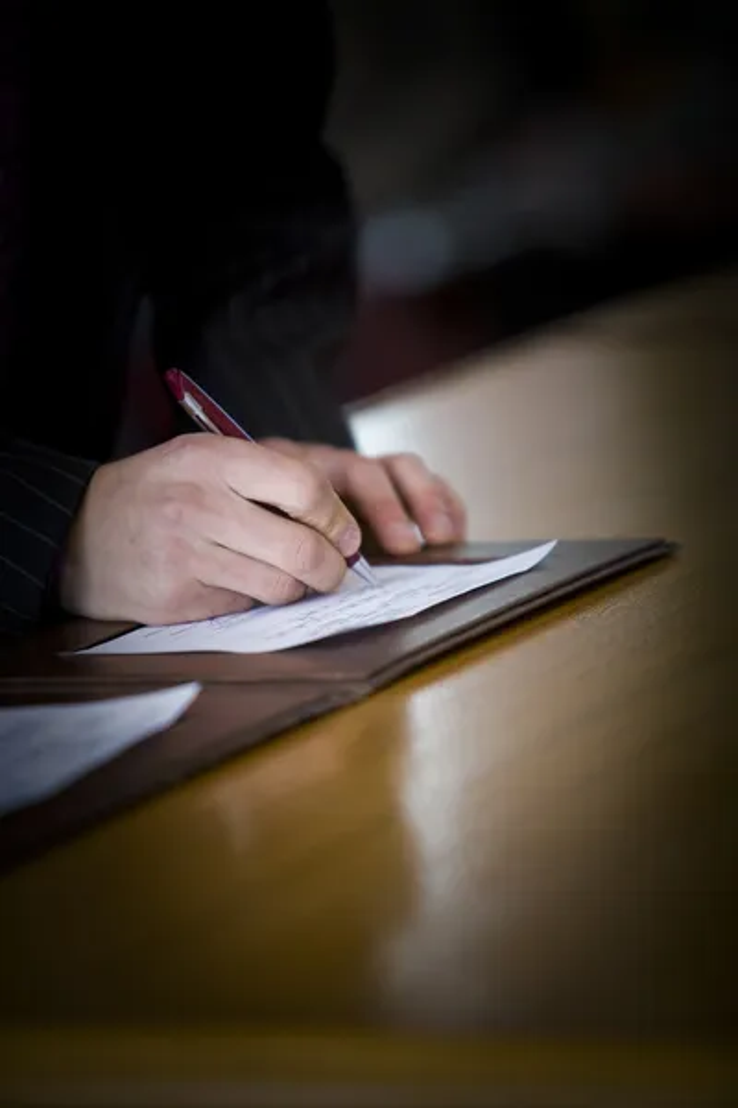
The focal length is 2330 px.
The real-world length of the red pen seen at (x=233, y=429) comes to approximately 0.135 meters.
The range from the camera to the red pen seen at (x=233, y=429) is 1.064 meters.
